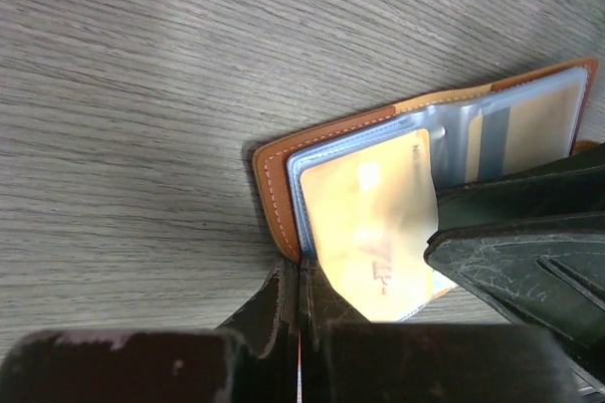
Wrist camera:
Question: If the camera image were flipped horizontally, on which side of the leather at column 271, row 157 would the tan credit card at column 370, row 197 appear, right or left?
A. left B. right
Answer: A

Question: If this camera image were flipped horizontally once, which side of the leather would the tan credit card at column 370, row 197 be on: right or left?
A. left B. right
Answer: A

